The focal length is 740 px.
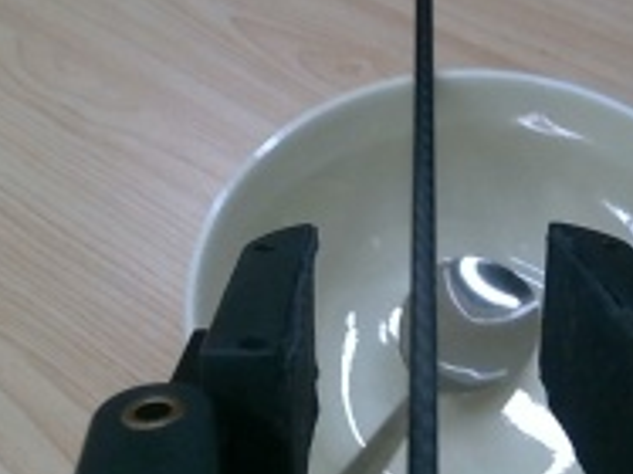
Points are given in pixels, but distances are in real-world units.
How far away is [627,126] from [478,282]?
0.184ft

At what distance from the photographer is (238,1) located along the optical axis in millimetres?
325

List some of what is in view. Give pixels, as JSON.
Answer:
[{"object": "black rod", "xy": [424, 245]}]

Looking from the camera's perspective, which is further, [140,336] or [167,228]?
[167,228]

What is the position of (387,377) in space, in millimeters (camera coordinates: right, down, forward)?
(19, 37, 197)

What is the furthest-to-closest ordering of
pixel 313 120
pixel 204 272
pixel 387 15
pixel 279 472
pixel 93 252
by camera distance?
1. pixel 387 15
2. pixel 93 252
3. pixel 313 120
4. pixel 204 272
5. pixel 279 472

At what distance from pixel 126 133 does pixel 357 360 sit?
14.0 cm

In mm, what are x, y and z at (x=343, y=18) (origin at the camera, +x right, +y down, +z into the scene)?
(12, -93, 311)

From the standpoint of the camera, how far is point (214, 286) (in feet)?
0.528

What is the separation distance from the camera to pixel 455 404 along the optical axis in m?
0.194

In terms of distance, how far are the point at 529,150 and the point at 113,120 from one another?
0.556 feet

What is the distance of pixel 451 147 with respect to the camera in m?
0.193

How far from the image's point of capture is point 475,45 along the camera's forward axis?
0.963 feet

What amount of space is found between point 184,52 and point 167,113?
0.114ft

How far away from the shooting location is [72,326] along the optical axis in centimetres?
23.8

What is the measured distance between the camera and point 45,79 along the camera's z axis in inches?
12.14

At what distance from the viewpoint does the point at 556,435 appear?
186 millimetres
